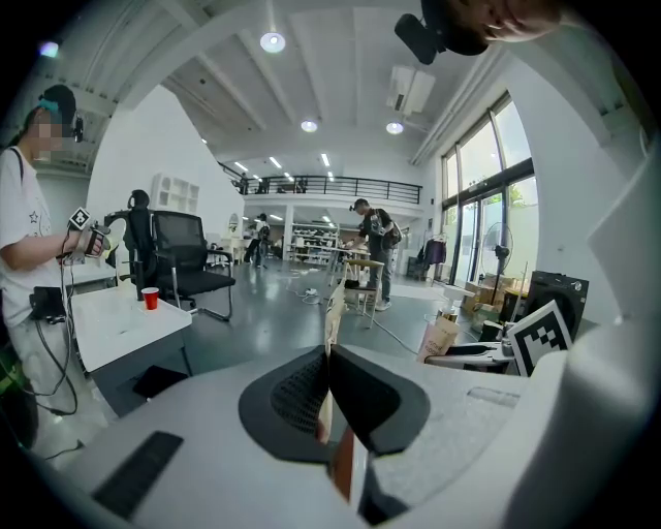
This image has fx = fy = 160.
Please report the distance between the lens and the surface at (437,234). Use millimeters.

4322 millimeters or so.

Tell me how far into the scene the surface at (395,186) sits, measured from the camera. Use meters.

Somewhere near 5.314 meters.

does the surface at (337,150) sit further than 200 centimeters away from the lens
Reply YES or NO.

YES

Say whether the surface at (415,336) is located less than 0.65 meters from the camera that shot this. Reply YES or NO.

NO

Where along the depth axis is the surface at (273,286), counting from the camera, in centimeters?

262.5 centimeters.

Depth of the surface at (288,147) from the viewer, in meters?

Depth: 5.640 meters.

